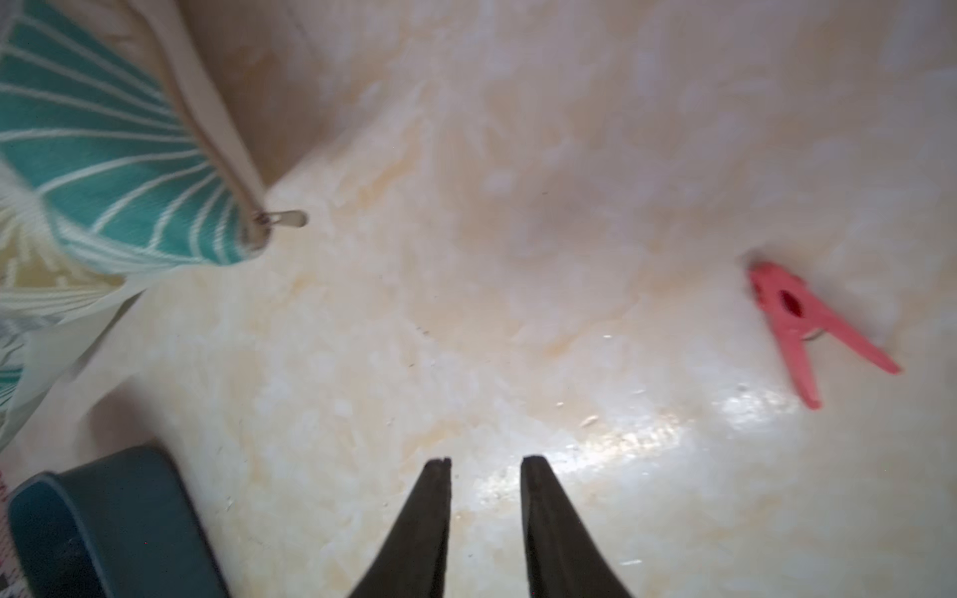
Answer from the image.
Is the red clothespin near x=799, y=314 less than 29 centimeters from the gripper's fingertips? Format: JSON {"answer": true}
